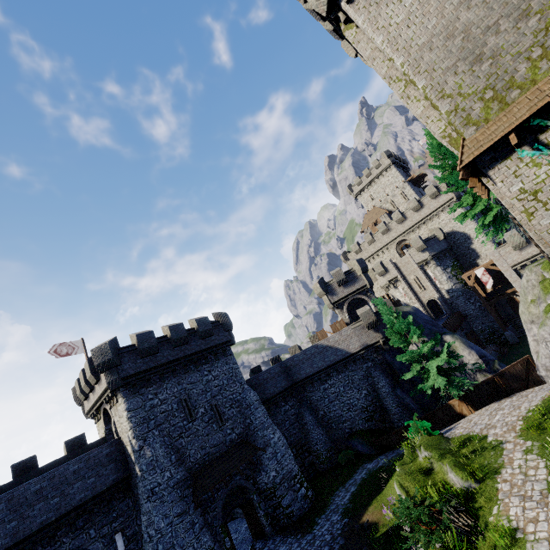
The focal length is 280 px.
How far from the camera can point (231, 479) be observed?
20328mm

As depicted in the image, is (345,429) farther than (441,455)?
Yes

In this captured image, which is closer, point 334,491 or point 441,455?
point 441,455

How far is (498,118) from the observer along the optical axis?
9.80m

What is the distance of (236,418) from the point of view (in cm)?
2297

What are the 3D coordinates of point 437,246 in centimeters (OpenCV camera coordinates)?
(2384, -421, 4025)

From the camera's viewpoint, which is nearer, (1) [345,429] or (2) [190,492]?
(2) [190,492]

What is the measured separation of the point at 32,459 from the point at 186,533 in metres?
12.8

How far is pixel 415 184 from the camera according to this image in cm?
5812

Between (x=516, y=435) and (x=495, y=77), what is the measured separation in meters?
15.2

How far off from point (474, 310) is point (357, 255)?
20203mm

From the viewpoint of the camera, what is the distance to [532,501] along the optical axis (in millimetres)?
9164

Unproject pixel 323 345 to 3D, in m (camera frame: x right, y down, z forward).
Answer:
(5.12, 7.48, 29.00)

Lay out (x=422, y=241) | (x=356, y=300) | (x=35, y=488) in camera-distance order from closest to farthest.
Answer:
(x=35, y=488)
(x=356, y=300)
(x=422, y=241)

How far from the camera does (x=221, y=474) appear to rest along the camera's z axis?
19.3 m

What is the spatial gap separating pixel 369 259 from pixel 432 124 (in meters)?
40.0

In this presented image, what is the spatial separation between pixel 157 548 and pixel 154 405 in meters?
7.80

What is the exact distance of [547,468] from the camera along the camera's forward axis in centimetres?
1016

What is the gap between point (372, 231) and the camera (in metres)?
59.8

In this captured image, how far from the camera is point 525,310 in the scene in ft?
54.9

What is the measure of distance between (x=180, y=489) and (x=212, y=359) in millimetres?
9255

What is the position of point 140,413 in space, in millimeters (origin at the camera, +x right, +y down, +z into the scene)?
(-9361, 9660, 19141)

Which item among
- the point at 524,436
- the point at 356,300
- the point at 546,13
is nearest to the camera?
the point at 546,13
